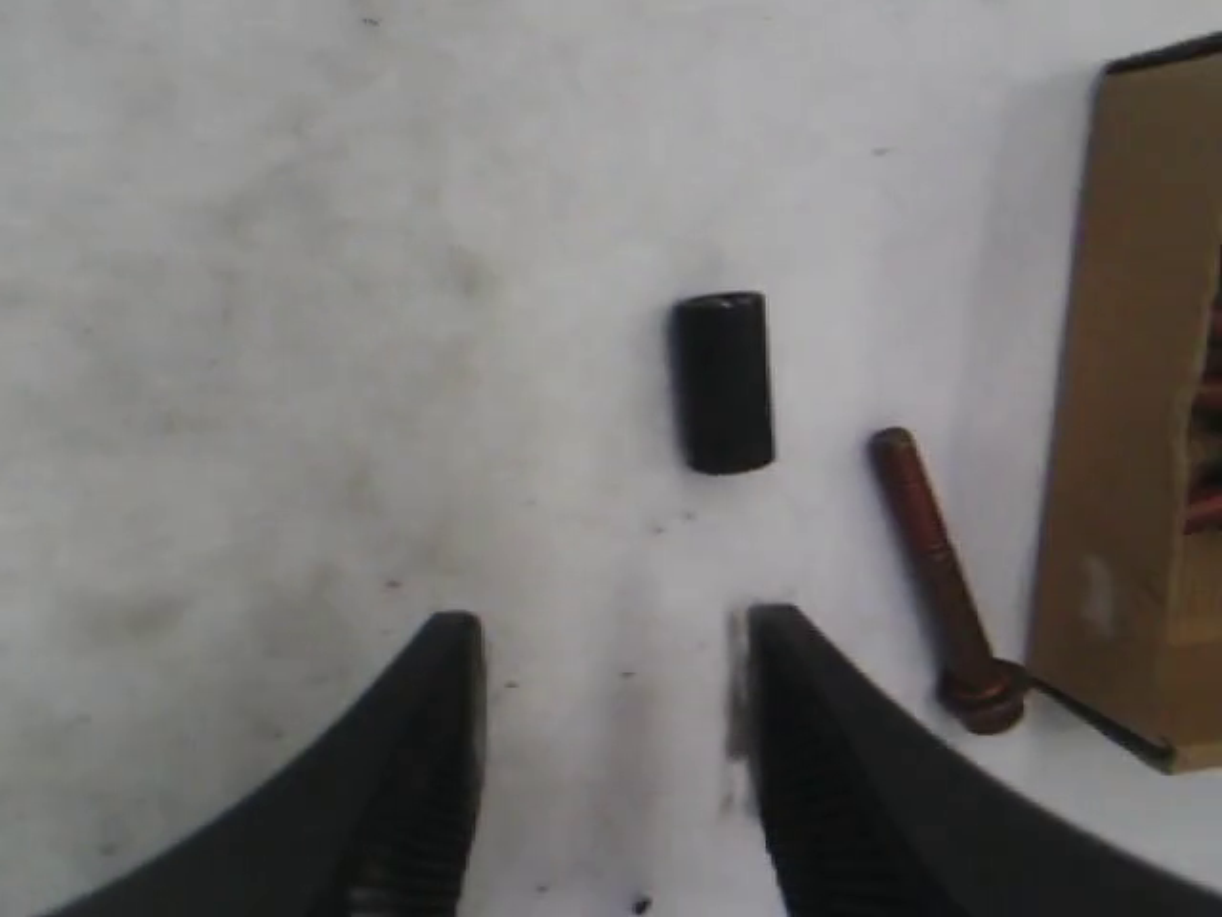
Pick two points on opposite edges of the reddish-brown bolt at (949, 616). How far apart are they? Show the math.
Physical size ≈ 7.1 cm
Edges: (868, 444), (1003, 731)
Size in the image = √((1003 − 868)² + (731 − 444)²) = 317 px
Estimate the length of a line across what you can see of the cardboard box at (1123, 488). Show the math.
Physical size ≈ 14.6 cm
Edges: (1123, 60), (1123, 742)
Size in the image = 742 − 60 = 682 px
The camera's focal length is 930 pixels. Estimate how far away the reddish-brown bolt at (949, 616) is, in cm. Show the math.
Distance = focal length × physical size ÷ size in the image = 930 × 7.1 ÷ 317 = 20.8 cm
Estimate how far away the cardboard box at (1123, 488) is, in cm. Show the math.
Distance = focal length × physical size ÷ size in the image = 930 × 14.6 ÷ 682 = 19.9 cm
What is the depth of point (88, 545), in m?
0.15
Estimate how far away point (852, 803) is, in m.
0.08
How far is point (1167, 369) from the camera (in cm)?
19.5
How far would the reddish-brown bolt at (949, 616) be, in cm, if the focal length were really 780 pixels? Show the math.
Distance = focal length × physical size ÷ size in the image = 780 × 7.1 ÷ 317 = 17.5 cm
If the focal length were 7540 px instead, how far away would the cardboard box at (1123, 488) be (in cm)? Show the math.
Distance = focal length × physical size ÷ size in the image = 7540 × 14.6 ÷ 682 = 161.4 cm
